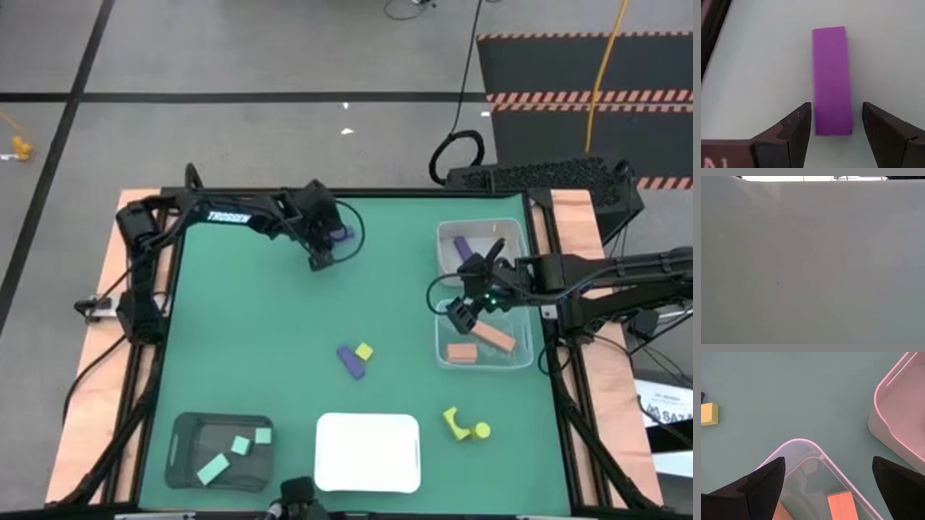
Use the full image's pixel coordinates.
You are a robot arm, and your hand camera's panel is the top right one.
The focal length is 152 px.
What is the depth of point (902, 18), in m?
0.110
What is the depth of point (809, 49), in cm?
11.7
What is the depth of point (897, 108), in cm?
10.2
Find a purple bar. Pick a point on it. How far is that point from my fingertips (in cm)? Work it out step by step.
Where the fingertips would meet: at (837, 111), depth ≈ 11.0 cm
Purple bar: at (832, 80), depth ≈ 9.9 cm
Ahead = object depth − fingertip depth = 9.9 − 11.0 = -1.1 cm
Right of the fingertips ≈ -0.4 cm
Down from the fingertips ≈ -2.2 cm
Total distance = √(ahead² + right² + down²) = √((-1.1)² + (-0.4)² + (-2.2)²) = 2.5 cm
